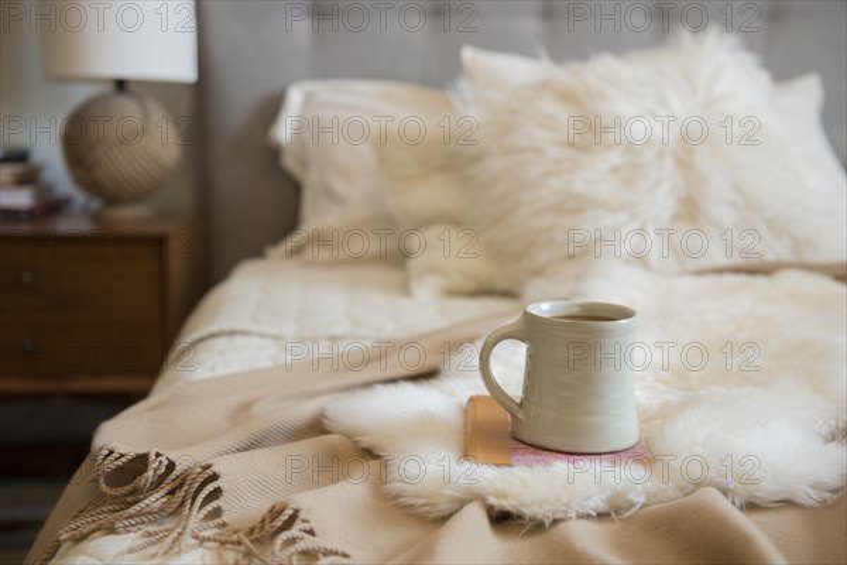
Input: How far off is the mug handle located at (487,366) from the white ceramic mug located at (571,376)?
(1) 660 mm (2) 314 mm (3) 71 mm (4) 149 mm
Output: (3) 71 mm
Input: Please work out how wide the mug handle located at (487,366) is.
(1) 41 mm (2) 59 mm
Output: (1) 41 mm
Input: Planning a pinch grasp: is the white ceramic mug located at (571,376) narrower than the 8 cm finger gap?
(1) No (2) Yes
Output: (1) No
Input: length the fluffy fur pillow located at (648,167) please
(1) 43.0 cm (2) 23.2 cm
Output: (1) 43.0 cm
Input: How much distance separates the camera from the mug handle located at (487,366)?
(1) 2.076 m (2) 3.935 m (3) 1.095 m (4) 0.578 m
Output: (3) 1.095 m
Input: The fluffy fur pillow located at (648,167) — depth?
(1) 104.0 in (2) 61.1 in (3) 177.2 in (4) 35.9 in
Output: (2) 61.1 in
